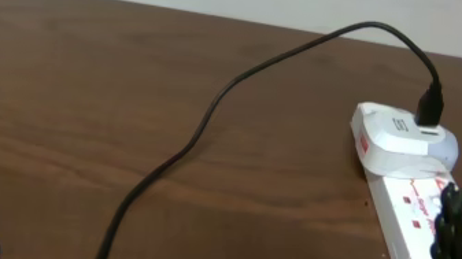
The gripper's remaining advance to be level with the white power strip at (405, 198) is 7.2 inches.
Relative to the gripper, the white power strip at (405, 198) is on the right.
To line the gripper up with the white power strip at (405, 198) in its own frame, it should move 5.5 inches right and 5.4 inches down.
